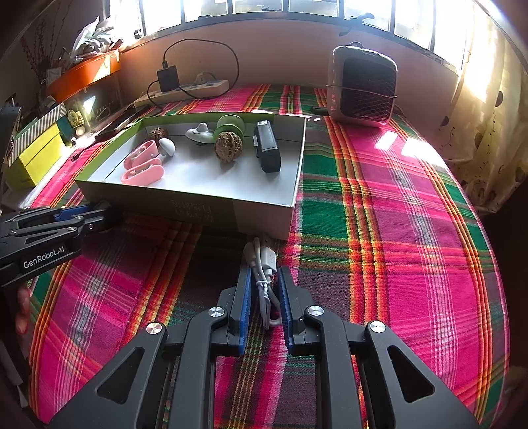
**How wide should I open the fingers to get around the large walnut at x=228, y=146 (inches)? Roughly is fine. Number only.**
1

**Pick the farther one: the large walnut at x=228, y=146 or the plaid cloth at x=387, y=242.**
large walnut

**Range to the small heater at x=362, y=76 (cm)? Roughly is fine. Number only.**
21

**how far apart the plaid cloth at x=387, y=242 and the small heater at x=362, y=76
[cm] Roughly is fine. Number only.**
24

